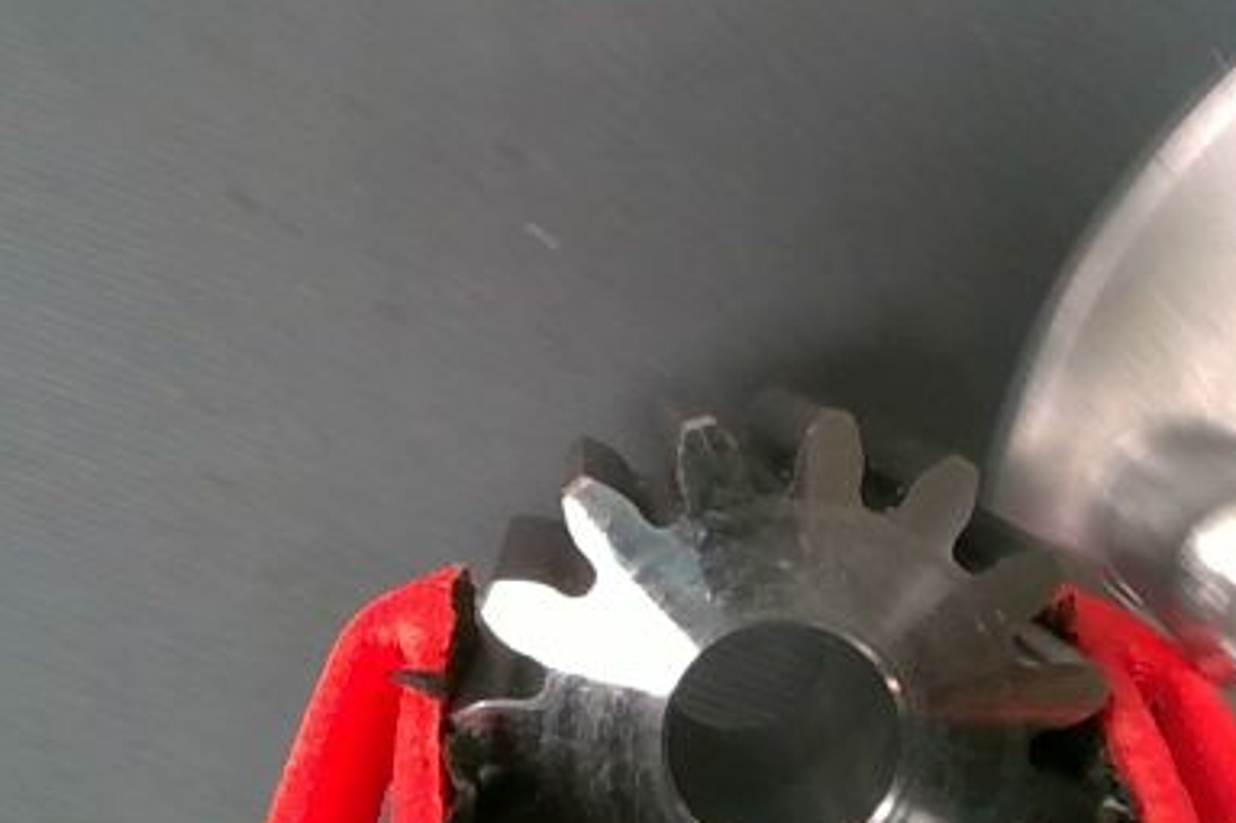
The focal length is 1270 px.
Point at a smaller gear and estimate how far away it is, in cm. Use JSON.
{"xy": [782, 737], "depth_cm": 7.8}
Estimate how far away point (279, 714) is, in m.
0.13
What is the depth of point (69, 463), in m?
0.13
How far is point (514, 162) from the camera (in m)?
0.12
